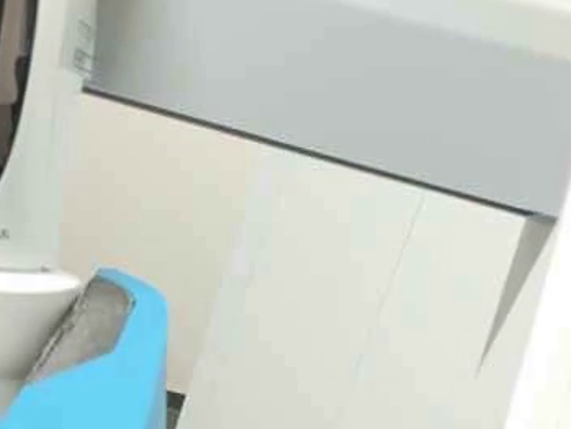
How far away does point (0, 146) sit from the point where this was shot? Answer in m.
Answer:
0.114 meters
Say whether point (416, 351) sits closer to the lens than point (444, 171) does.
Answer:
No
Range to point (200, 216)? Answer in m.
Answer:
0.930 meters
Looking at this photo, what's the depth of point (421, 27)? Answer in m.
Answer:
0.180 meters
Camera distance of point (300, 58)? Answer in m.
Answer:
0.182 meters
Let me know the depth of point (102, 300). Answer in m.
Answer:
0.118 meters
